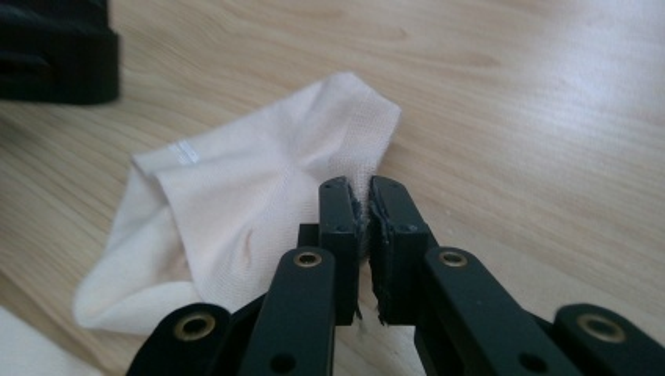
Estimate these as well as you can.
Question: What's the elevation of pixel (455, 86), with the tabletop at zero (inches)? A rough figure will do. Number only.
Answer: 0

